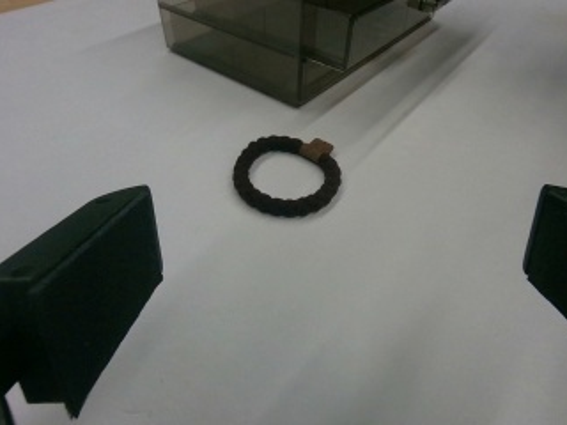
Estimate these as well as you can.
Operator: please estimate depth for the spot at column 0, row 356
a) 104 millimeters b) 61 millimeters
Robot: b) 61 millimeters
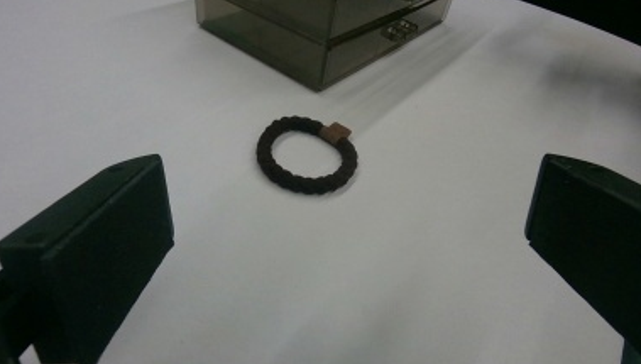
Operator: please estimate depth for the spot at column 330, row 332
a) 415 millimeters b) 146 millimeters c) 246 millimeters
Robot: b) 146 millimeters
